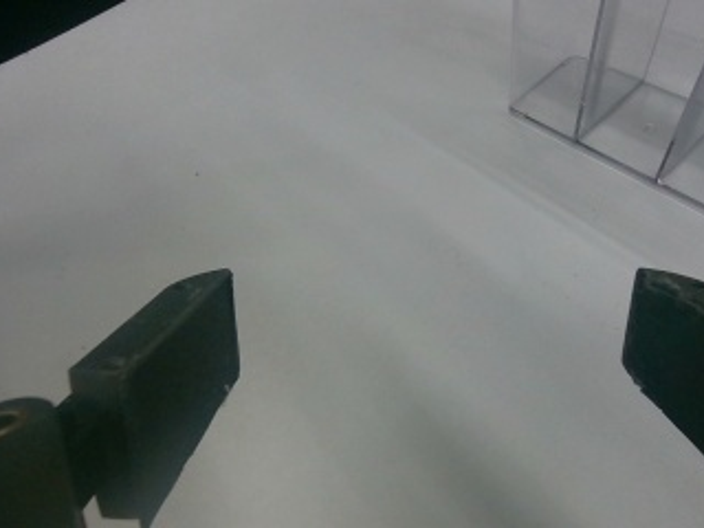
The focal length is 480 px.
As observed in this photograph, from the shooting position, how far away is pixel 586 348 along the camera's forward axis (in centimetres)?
16.8

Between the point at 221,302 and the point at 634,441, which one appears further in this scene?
the point at 634,441

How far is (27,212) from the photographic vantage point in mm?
280

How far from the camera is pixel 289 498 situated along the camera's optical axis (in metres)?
0.165

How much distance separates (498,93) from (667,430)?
181 millimetres

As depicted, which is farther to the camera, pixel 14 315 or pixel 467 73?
pixel 467 73

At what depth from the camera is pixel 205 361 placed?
8.3 centimetres

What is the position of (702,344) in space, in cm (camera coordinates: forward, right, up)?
(7.2, 5.6, -1.3)

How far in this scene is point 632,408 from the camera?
15.4 centimetres

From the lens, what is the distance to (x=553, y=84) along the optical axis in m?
0.211

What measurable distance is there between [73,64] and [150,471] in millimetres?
386

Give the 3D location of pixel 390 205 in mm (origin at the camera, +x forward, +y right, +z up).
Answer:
(226, 19, 28)

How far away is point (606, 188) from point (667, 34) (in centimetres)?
6.3

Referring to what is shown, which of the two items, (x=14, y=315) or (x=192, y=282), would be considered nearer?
(x=192, y=282)

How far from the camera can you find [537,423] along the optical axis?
0.521 feet

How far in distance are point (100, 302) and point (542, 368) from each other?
19.8cm

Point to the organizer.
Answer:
(680, 100)

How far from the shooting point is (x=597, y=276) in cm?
18.3
